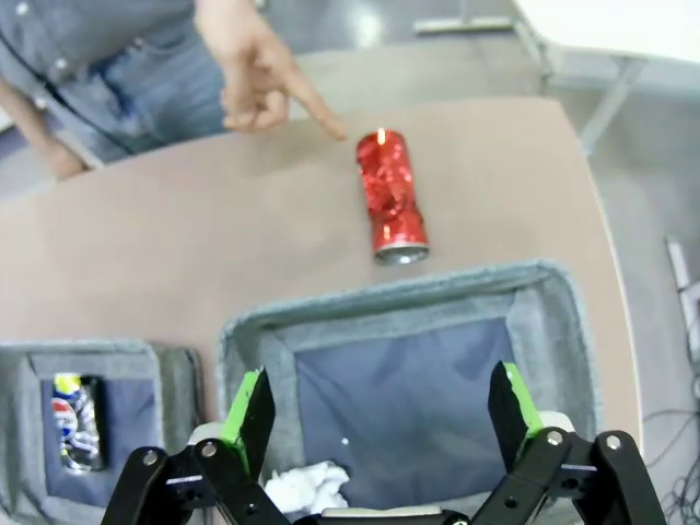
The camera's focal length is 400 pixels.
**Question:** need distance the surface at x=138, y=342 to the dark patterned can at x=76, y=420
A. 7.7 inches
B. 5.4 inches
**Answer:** B

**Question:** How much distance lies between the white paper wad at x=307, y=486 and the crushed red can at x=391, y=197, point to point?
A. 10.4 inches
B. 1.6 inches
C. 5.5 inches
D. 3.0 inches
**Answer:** A

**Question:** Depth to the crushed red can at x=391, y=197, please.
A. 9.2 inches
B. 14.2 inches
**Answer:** B

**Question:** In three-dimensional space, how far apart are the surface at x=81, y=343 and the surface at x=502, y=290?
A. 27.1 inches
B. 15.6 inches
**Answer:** B

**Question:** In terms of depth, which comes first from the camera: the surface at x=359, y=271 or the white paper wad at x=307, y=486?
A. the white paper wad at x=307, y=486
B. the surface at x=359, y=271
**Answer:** A

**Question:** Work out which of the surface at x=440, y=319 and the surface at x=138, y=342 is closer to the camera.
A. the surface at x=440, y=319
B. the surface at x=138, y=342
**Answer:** B

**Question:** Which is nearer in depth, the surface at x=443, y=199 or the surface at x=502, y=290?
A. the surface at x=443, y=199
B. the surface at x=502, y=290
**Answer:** B

